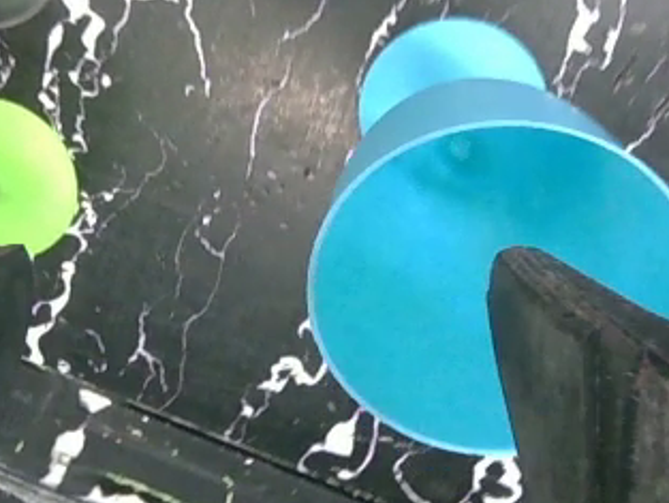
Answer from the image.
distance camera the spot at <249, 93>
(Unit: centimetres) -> 34.0 centimetres.
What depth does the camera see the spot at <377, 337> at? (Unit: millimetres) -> 218 millimetres.
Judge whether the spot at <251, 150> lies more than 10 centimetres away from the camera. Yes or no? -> Yes.
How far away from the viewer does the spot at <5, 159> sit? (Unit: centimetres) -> 35.6 centimetres.
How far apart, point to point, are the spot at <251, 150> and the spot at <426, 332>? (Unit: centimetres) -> 14.7 centimetres.
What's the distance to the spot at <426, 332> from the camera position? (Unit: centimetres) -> 23.1 centimetres.
